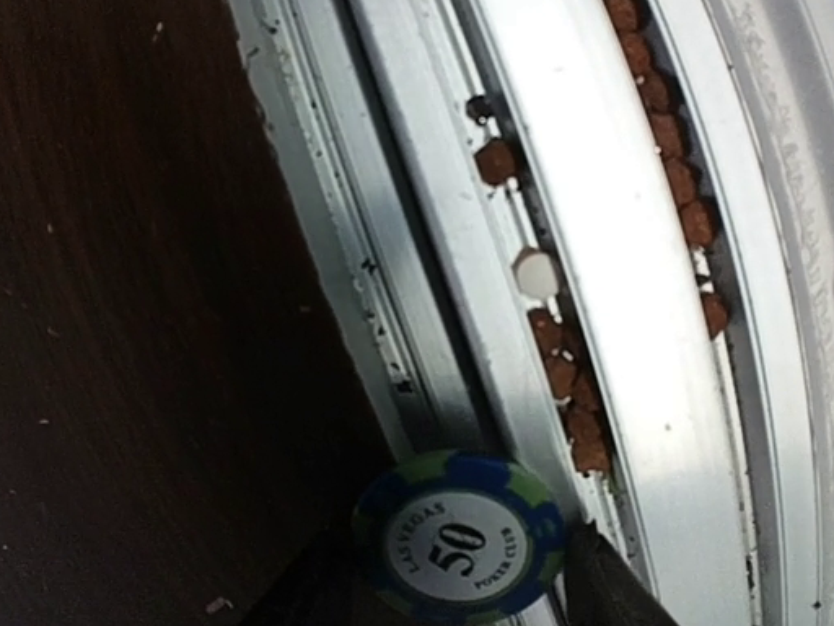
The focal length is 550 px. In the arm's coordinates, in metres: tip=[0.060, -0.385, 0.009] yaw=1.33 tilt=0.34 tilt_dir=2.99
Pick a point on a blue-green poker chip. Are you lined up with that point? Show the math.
Blue-green poker chip: pixel (458, 530)
Spot straight below the gripper: (459, 557)
Error right in the picture ≈ 0.001 m
Error up in the picture ≈ 0.009 m
Picture right, in the arm's axes = (cos(yaw), sin(yaw)) = (cos(1.33), sin(1.33)) = (0.238, 0.971)
Picture up, in the arm's axes = (-sin(yaw), cos(yaw)) = (-0.971, 0.238)
Move = error right × picture right + error up × picture up = 0.001 × (0.238, 0.971) + 0.009 × (-0.971, 0.238) = (-0.009, 0.003) m
New position = tip + move = (0.060, -0.385) + (-0.009, 0.003) = (0.051, -0.382) m
Length of the move = √((-0.009)² + 0.003²) = 0.009 m
Lined up (within 0.02 m)? 0.009 < 0.02, so yes
